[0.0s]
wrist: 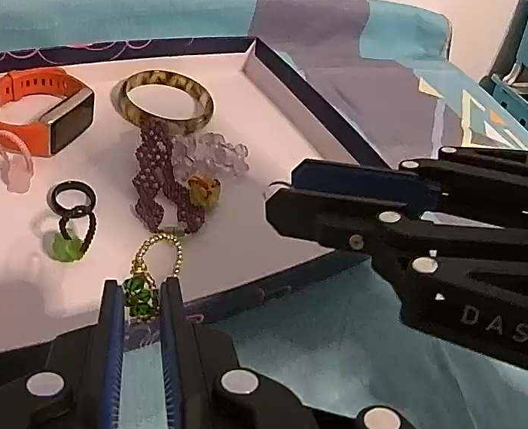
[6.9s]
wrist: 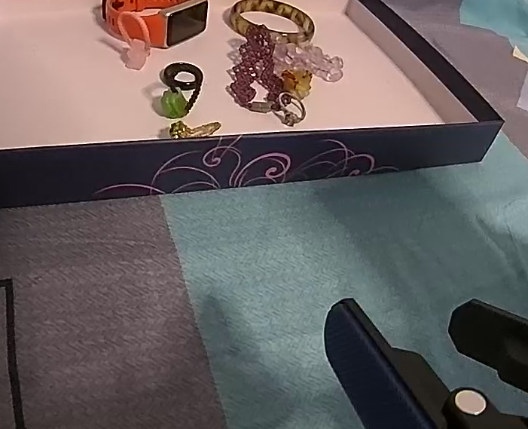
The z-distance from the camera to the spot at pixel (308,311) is 0.17 metres.
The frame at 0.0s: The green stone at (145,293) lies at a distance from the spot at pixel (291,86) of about 0.23 metres.
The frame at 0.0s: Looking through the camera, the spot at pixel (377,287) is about 0.25 metres away.
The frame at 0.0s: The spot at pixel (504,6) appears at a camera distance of 0.73 metres.
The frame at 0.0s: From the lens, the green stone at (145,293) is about 0.12 metres away.
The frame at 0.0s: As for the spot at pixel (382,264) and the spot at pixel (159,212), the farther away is the spot at pixel (159,212).
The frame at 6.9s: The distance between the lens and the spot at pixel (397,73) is 0.32 metres.
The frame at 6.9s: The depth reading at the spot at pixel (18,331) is 0.14 metres.
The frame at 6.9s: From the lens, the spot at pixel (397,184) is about 0.23 metres away.
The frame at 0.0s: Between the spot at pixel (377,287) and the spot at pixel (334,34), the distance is 0.33 metres.
